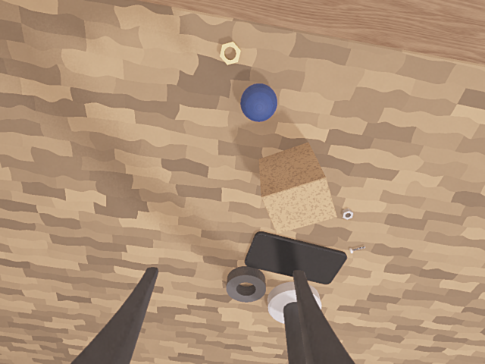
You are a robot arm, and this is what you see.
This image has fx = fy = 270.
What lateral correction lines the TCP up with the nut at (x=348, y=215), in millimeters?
It's 155 millimeters right.

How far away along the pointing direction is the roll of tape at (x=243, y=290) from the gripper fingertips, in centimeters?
20.1 centimeters.

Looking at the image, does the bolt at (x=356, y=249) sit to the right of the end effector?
yes

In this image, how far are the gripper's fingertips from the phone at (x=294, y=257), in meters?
The fingertips are 0.288 meters from the phone at (x=294, y=257).

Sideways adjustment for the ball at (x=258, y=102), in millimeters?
Close to 23 millimeters right.

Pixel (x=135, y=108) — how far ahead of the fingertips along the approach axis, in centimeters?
21.1 centimeters in the pointing direction.

